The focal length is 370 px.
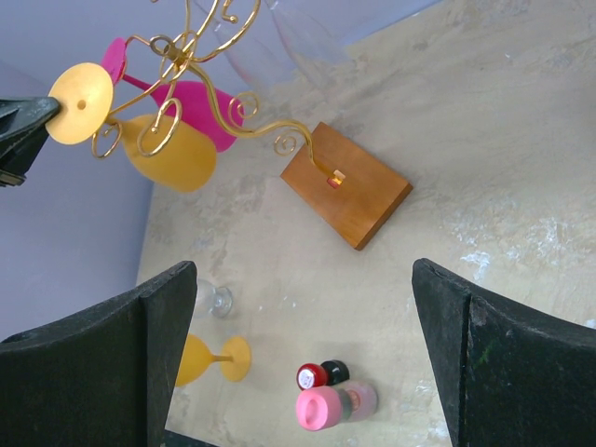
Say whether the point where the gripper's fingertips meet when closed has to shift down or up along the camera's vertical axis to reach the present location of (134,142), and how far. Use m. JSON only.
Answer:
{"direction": "up", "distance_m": 0.100}

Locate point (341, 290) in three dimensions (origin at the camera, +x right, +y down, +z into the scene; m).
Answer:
(0.055, 0.091, 0.541)

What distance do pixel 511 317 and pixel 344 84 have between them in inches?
24.65

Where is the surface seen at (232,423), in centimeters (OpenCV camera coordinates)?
(-11.8, 32.0, 59.5)

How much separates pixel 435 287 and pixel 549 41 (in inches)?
19.70

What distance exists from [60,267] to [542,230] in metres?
0.90

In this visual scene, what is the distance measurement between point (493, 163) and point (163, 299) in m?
0.46

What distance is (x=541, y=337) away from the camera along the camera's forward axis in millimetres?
73

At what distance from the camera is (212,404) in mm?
631

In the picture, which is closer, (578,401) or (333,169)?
(578,401)

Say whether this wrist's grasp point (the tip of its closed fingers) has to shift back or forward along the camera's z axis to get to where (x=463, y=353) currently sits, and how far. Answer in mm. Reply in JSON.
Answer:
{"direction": "back", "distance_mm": 47}

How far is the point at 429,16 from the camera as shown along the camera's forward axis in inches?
22.82

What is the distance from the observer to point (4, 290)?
0.71 metres

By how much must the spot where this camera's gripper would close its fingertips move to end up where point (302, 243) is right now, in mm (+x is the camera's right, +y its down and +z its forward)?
(-2, 9, 457)

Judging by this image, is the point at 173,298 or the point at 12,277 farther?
the point at 12,277

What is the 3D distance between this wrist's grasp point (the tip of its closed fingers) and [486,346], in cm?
7.7

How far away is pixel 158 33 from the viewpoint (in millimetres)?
686

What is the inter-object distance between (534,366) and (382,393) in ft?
1.44

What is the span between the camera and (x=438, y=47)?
0.55 meters

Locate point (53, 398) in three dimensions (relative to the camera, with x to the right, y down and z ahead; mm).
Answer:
(-47, 31, 67)

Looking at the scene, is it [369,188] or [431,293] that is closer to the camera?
[431,293]

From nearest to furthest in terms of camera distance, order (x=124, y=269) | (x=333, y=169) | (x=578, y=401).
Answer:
(x=578, y=401) → (x=333, y=169) → (x=124, y=269)

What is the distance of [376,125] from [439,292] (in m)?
0.50

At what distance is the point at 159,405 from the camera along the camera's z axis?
0.11 meters

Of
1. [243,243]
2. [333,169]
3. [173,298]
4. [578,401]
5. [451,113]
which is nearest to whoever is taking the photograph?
[578,401]

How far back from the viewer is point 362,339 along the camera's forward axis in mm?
501

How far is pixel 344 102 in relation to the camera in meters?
0.64
